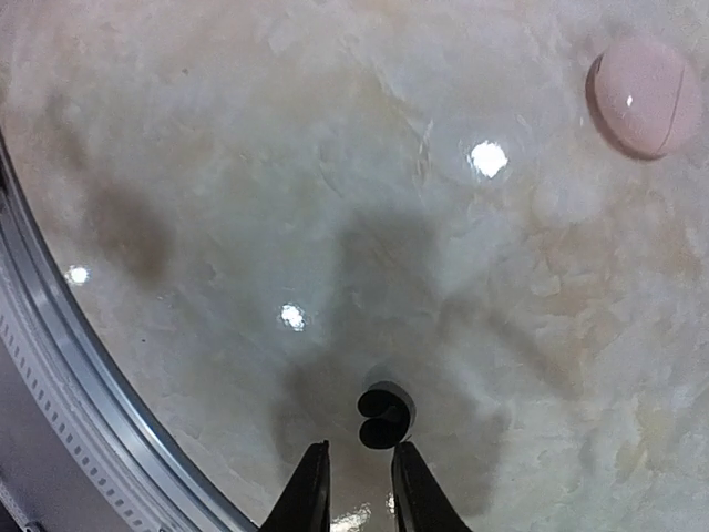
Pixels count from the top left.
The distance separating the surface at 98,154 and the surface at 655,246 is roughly 286 millimeters.
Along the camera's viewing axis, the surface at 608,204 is 127 millimeters out.
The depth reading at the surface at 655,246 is 124 millimeters.
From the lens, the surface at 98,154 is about 178 millimeters away.
